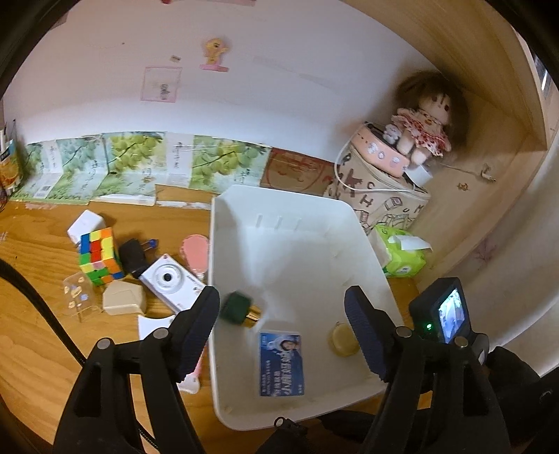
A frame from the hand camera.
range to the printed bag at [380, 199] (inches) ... 14.5
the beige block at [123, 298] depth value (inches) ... 8.1
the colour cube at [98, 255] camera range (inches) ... 7.8
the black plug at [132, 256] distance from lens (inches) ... 9.8
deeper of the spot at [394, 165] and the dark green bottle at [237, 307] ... spot at [394, 165]
